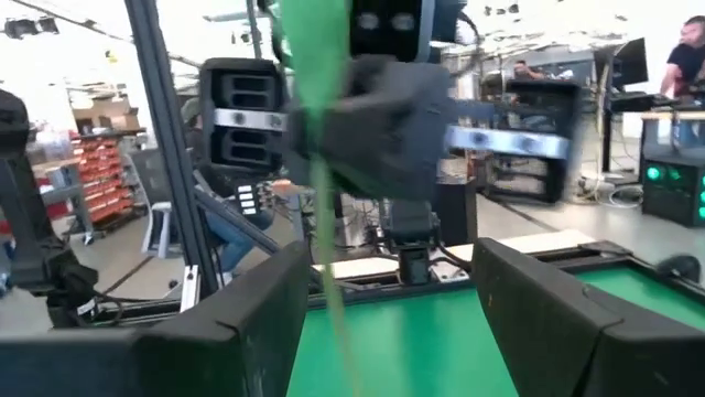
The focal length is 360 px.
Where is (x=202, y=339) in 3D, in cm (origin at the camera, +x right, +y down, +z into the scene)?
(-2.0, 1.9, 4.8)

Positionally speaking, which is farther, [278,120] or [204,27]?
[204,27]

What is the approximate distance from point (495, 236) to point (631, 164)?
2010mm

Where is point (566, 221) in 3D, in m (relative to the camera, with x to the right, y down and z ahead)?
(1.841, 0.219, 3.029)

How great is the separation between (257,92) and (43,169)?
4.694 meters

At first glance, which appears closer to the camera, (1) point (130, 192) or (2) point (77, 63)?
(2) point (77, 63)

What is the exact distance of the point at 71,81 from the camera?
170.91 inches

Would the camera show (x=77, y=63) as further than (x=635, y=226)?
Yes

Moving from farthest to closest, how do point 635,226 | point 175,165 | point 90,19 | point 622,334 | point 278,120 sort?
point 90,19, point 635,226, point 175,165, point 278,120, point 622,334

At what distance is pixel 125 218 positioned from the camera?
4.755 metres

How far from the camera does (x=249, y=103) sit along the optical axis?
18.3 centimetres

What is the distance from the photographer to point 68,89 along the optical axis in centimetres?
434.7

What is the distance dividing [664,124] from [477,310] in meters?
3.610

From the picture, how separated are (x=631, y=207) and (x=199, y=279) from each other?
3.778 meters

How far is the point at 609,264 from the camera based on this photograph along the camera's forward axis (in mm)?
613

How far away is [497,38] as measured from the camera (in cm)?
460.2

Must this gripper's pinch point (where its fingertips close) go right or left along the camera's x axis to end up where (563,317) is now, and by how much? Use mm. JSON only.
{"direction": "right", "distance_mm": 29}

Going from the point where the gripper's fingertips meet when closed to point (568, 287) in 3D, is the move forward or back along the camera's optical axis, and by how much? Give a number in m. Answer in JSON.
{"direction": "back", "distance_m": 0.037}

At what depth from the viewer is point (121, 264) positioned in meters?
3.376

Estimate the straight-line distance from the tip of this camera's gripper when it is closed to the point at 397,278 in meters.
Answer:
0.554

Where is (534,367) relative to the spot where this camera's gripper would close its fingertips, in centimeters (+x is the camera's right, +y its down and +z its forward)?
(2.9, 1.8, -3.4)

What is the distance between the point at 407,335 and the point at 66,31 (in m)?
5.541

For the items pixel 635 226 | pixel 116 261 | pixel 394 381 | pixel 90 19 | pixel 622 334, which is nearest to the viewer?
pixel 622 334

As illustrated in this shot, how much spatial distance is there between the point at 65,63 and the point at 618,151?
20.977ft

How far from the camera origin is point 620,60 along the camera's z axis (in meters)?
3.284

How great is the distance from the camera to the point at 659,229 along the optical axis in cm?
266.7

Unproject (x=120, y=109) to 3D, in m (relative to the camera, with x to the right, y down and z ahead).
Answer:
(-2.961, -1.101, 4.572)
